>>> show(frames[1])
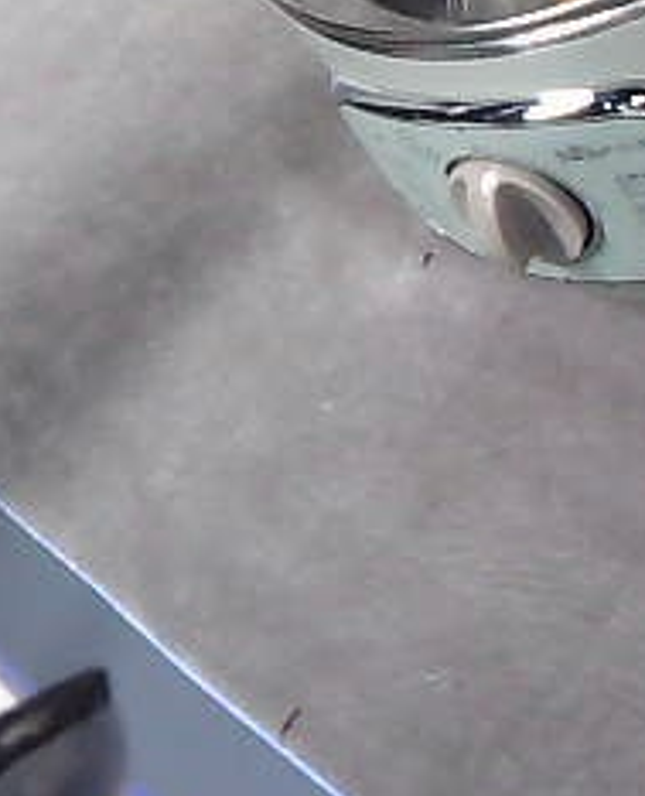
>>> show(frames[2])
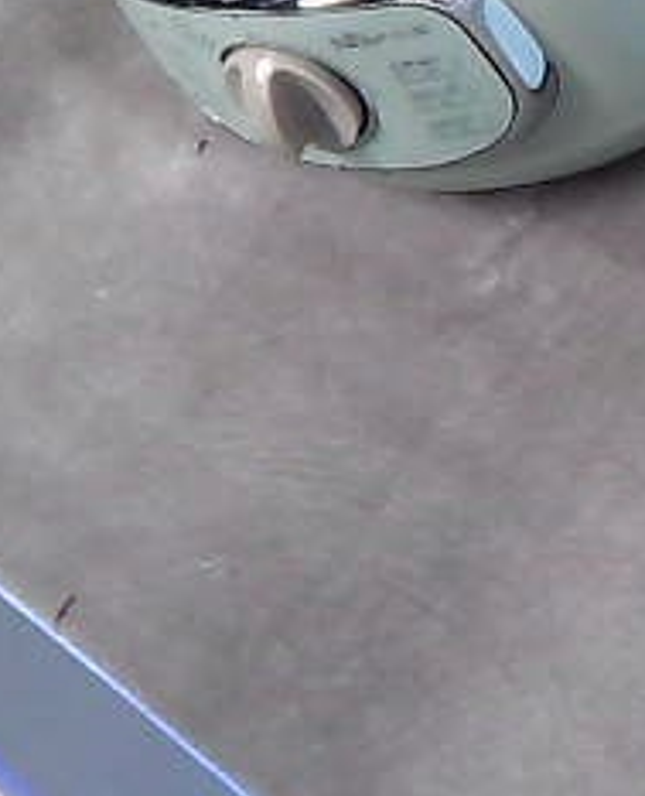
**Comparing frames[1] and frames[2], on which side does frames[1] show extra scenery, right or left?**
Left

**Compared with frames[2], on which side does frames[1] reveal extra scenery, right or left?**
Left

